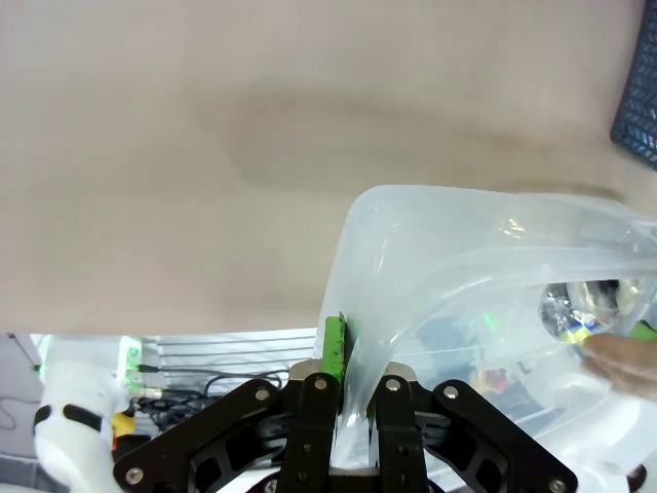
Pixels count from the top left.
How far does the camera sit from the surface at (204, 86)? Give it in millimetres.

~254 mm

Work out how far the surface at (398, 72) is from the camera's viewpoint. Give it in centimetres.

~28.6 cm

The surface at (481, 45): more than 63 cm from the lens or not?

no

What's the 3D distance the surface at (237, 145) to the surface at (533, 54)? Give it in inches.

~11.9 in

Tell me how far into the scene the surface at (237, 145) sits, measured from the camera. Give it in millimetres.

~289 mm

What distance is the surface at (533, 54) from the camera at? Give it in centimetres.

~29.9 cm

